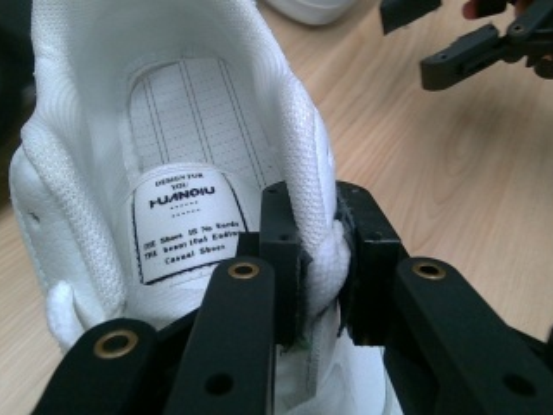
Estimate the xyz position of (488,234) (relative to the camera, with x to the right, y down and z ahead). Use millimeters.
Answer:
(154, 19, 272)

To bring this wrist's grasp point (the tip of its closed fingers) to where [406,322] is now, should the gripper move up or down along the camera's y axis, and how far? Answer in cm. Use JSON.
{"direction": "down", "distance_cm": 1.9}

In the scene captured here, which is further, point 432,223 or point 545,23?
point 432,223

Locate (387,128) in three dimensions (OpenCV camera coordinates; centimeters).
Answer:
(8.5, -6.0, 28.6)

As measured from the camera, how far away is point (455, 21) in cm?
37.2

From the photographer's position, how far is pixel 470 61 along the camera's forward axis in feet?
0.647

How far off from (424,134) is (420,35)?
0.376ft

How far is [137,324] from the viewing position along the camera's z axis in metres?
0.061

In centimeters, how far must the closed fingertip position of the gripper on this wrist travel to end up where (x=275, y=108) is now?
3.3

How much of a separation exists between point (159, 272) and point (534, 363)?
82 millimetres

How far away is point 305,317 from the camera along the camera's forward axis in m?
0.084

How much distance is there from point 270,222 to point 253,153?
0.056 meters

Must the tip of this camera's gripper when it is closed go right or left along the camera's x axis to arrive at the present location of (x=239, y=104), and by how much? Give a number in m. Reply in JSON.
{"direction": "left", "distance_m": 0.024}

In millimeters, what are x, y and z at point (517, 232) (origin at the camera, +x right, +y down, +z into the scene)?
(182, 19, 282)

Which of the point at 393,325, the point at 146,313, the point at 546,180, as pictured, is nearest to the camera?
the point at 393,325

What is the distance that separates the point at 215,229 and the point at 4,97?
14.6 centimetres

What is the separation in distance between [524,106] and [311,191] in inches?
14.06

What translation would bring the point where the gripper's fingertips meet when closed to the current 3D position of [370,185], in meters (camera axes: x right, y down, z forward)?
(0.055, -0.017, 0.148)

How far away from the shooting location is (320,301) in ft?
0.268

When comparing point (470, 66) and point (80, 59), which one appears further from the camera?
point (470, 66)

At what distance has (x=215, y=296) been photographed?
0.065 m

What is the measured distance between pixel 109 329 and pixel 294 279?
36mm

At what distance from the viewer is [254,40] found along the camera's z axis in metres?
0.099

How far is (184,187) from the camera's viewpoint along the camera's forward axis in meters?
0.113

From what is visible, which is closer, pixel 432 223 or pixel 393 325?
pixel 393 325

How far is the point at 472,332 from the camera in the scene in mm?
57

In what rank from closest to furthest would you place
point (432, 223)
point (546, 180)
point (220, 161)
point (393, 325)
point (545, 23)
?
1. point (393, 325)
2. point (220, 161)
3. point (545, 23)
4. point (432, 223)
5. point (546, 180)
